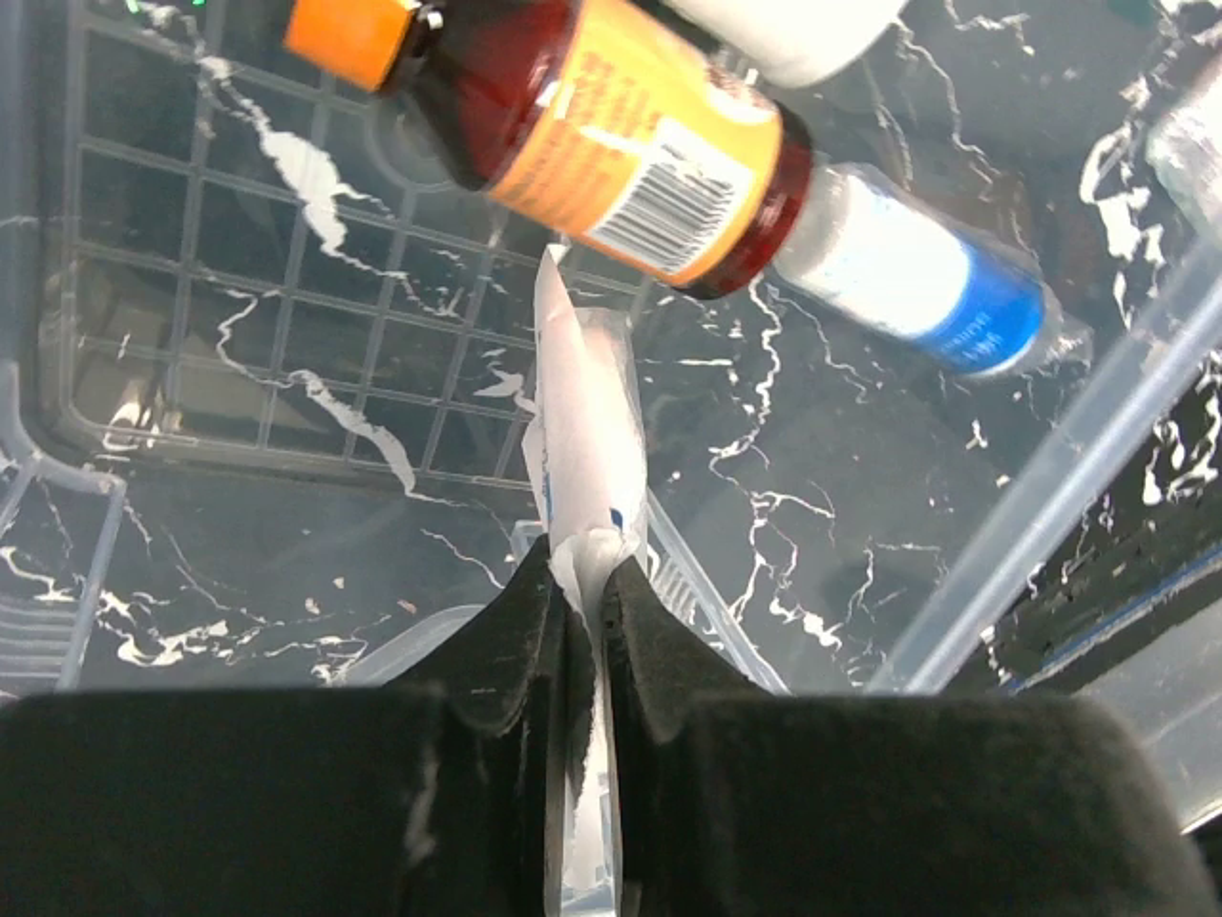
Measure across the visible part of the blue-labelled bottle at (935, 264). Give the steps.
Real size ≈ 3.4 cm
Endpoints: (895, 339), (959, 222)
Size in the image = √((959 - 895)² + (339 - 222)²) = 133 px
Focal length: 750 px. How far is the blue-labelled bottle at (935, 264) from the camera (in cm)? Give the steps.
Distance = focal length × real size / size in the image = 750 × 3.4 / 133 = 19.2 cm
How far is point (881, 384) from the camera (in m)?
0.253
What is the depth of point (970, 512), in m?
0.309
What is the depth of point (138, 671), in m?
0.225
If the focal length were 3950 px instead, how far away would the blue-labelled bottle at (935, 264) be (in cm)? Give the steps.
Distance = focal length × real size / size in the image = 3950 × 3.4 / 133 = 101.0 cm
